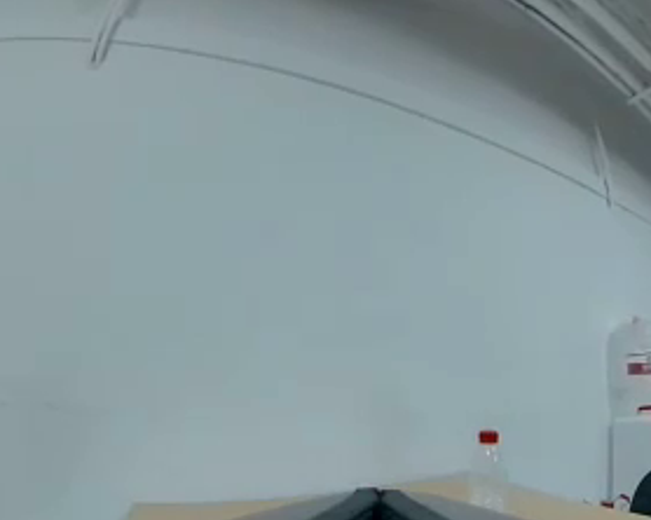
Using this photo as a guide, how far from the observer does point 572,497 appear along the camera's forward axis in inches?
40.85

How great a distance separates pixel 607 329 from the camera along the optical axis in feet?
4.566

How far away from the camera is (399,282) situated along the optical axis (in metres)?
1.090

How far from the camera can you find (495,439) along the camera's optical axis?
1.546ft

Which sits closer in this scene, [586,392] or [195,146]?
[195,146]

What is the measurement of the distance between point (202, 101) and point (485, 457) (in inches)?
47.10

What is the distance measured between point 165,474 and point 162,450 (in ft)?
0.189

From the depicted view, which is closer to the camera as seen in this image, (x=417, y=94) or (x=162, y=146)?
(x=162, y=146)

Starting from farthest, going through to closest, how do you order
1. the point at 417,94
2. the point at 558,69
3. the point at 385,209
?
the point at 558,69
the point at 417,94
the point at 385,209

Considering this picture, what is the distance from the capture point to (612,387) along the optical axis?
4.137 feet

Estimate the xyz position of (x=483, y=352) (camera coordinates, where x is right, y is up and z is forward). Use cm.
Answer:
(54.5, -31.1, 111.1)

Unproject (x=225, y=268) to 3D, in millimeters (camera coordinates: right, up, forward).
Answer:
(-264, -18, 939)

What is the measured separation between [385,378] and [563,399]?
84.7 centimetres

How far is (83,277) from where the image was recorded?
0.820m

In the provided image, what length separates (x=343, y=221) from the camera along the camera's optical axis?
1.096m

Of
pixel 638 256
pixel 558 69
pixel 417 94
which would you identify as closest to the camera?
pixel 417 94

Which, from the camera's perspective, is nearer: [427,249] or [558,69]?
[427,249]

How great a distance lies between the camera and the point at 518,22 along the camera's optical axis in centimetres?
201.4

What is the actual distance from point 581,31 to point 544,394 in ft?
5.728

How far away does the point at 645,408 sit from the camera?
1099 millimetres

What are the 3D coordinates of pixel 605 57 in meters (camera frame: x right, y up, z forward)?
(1.397, 1.138, 1.442)

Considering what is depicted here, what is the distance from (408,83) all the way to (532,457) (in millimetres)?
1572

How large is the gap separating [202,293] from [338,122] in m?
0.729
